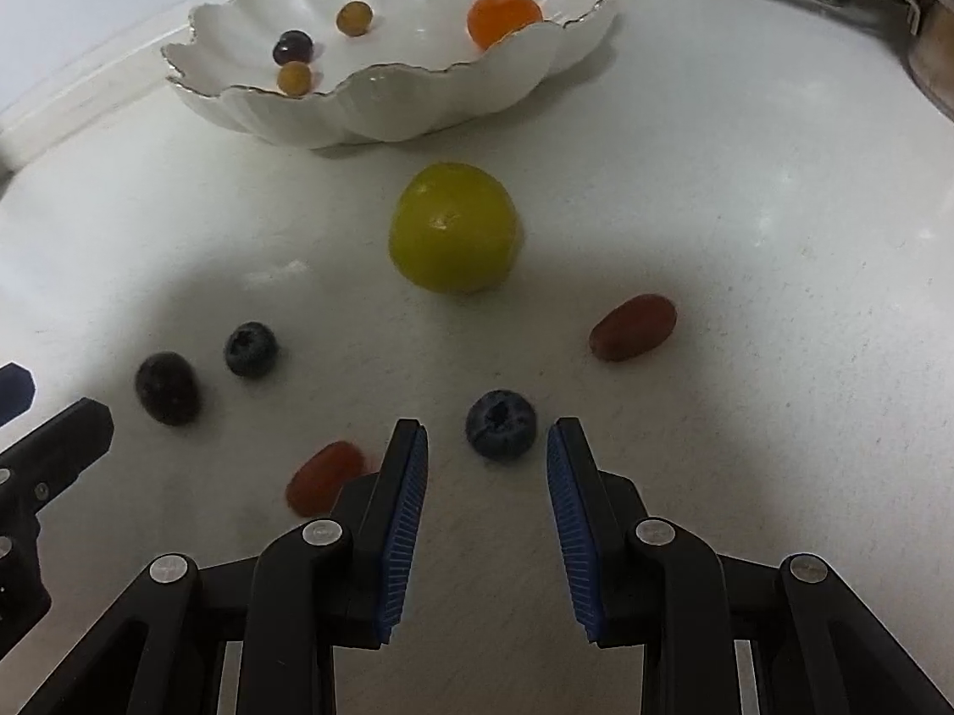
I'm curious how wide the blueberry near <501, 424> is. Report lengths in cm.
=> 2.2 centimeters
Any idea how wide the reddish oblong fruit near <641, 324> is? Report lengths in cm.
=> 1.8 centimeters
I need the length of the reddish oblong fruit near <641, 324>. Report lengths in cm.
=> 3.3 centimeters
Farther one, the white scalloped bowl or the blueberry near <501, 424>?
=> The white scalloped bowl
